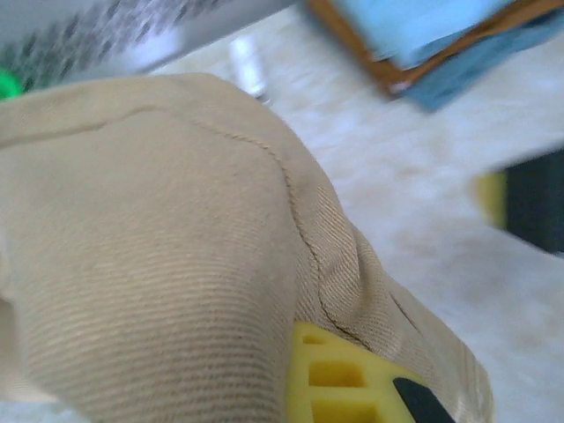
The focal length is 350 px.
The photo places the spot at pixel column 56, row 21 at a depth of forty-four centimetres.
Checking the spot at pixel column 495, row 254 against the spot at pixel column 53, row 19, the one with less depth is the spot at pixel column 495, row 254.
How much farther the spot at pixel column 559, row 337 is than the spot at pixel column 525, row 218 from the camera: ten centimetres.
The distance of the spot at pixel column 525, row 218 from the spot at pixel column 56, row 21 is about fifty-four centimetres.
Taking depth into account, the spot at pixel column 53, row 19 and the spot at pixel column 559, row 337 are sixty-four centimetres apart.
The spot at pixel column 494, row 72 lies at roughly forty-two centimetres from the camera.
